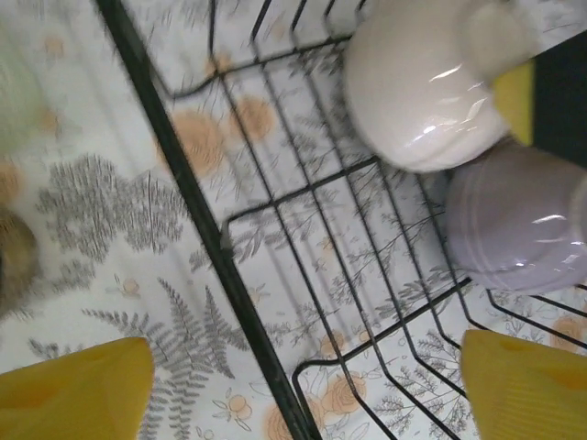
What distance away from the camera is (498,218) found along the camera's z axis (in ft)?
0.712

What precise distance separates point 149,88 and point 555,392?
0.122m

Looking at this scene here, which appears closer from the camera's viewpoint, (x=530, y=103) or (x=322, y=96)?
(x=530, y=103)

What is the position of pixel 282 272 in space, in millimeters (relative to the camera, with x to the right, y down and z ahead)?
(-9, 35, 237)

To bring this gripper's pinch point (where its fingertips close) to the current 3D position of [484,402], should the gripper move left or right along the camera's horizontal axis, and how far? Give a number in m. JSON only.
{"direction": "right", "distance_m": 0.042}

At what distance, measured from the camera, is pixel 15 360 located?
18.9cm

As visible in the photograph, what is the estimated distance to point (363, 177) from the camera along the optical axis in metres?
0.258

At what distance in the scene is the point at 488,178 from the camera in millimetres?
225

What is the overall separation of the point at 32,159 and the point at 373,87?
0.625ft

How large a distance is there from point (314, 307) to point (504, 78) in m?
0.171

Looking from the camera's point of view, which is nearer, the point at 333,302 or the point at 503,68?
the point at 503,68

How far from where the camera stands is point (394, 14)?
18.6cm

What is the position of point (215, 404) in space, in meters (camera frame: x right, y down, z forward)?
(-0.051, 0.115, 0.222)

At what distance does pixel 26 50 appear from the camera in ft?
0.630

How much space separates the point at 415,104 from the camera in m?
0.188

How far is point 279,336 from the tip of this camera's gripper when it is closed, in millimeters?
149

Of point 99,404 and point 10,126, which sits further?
point 10,126

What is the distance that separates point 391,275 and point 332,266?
0.158 feet

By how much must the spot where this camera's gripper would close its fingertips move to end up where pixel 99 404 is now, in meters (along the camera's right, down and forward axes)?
(-0.042, 0.004, -0.021)

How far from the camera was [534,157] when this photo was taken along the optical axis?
21.4cm

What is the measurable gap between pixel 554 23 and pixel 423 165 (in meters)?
0.243

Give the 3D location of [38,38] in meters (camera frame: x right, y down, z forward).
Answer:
(-0.142, -0.100, 0.194)

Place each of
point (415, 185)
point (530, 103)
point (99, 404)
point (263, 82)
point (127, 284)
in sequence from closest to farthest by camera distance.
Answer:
point (99, 404), point (530, 103), point (127, 284), point (263, 82), point (415, 185)

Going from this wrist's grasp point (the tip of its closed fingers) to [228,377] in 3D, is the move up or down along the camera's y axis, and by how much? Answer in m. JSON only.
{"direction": "down", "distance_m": 0.065}

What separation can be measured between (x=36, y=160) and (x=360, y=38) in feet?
0.632

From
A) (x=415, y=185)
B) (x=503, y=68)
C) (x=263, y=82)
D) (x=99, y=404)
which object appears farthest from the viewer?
(x=415, y=185)

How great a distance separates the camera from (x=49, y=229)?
0.639 ft
